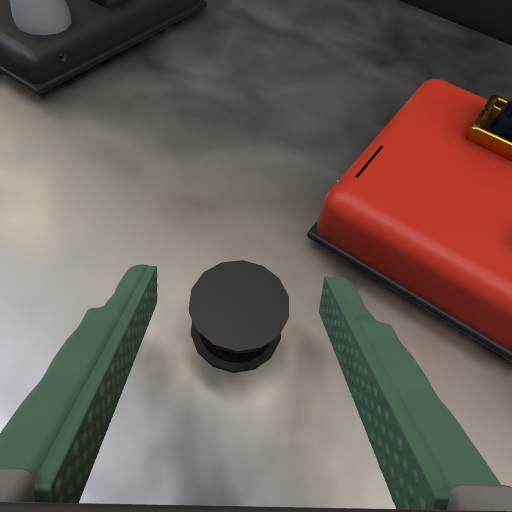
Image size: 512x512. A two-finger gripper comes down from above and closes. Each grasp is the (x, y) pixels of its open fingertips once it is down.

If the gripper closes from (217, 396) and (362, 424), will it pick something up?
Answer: No

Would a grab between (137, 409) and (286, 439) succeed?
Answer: No

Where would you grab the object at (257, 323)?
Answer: [[165, 313], [307, 332]]

